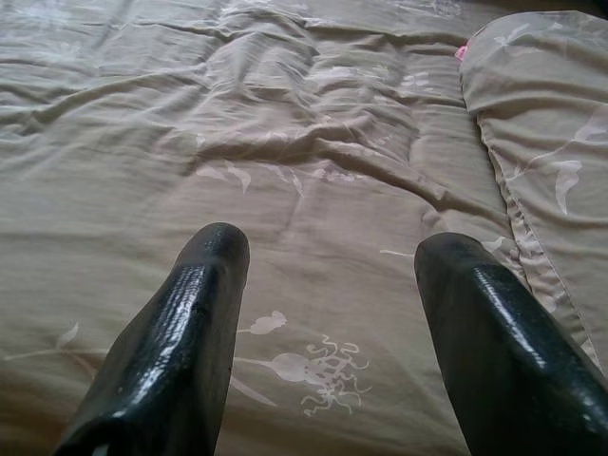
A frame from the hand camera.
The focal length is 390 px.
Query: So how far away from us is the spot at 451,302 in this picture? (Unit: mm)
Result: It's 82 millimetres away.
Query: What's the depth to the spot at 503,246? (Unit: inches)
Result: Approximately 14.8 inches.
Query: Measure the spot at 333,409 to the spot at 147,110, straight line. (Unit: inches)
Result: Roughly 14.6 inches in a straight line.
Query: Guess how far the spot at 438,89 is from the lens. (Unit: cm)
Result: Somewhere near 55.8 centimetres.
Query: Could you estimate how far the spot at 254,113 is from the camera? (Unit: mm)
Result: Around 460 millimetres.
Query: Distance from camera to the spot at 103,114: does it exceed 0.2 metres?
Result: Yes.
